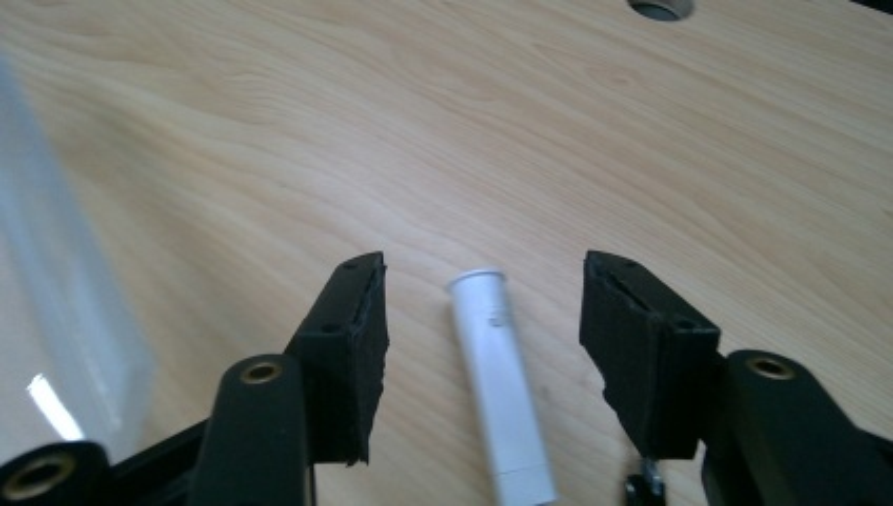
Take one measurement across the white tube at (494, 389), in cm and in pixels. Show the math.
Actual size ≈ 1.9 cm
Edge pixels: (476, 394), (525, 383)
Size in the image = √((525 − 476)² + (394 − 383)²) = 50 px
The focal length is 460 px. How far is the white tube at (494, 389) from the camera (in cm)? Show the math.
Distance from the camera = focal length × actual size / size in the image = 460 × 1.9 / 50 = 17.5 cm
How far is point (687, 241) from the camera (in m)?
0.231
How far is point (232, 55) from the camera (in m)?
0.289
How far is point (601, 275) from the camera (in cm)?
9.3
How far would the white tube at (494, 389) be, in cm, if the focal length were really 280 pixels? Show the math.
Distance from the camera = focal length × actual size / size in the image = 280 × 1.9 / 50 = 10.6 cm
